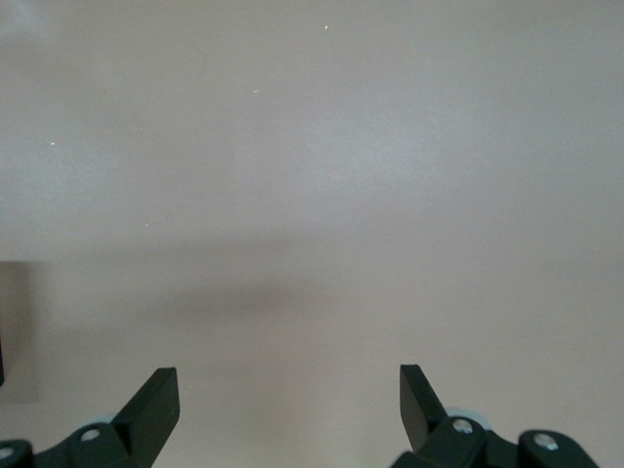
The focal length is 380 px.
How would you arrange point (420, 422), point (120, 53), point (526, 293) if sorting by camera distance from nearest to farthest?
point (420, 422) < point (120, 53) < point (526, 293)

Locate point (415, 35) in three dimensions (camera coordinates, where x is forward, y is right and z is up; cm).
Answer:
(58.8, 15.9, 31.4)

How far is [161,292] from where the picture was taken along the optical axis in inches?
25.33

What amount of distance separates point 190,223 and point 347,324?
315 millimetres

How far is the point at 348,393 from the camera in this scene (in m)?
0.663

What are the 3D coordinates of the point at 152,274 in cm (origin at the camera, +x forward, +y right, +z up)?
(64.0, -27.5, -6.6)

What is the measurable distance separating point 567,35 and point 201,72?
57.9 centimetres

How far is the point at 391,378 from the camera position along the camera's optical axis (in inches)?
25.92

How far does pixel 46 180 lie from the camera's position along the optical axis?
622 mm

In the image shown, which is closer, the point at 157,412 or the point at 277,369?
the point at 157,412

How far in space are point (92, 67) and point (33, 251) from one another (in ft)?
1.056

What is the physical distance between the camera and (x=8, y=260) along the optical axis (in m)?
0.639

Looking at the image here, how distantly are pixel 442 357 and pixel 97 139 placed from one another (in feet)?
2.251

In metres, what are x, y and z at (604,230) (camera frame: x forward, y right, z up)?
(0.621, 0.481, 0.008)

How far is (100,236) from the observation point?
2.075 feet

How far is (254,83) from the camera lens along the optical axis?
0.600 meters

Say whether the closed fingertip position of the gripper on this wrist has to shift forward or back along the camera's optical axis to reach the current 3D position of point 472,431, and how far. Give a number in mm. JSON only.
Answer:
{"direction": "back", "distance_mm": 63}

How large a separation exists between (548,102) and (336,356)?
0.542 m

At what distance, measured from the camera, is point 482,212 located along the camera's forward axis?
62.1cm

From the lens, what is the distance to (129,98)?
605mm

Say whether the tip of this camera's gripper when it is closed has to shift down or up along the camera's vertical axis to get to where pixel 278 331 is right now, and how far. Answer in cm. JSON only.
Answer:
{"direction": "down", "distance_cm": 10.7}

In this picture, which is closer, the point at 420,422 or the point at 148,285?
the point at 420,422

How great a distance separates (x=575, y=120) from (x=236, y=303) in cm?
63.2

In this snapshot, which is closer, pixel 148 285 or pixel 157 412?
pixel 157 412

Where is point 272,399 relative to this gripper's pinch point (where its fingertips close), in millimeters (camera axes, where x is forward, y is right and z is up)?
(502, -64, -230)

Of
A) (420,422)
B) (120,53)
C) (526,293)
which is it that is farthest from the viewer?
(526,293)

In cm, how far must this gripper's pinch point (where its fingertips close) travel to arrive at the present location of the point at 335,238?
47.1
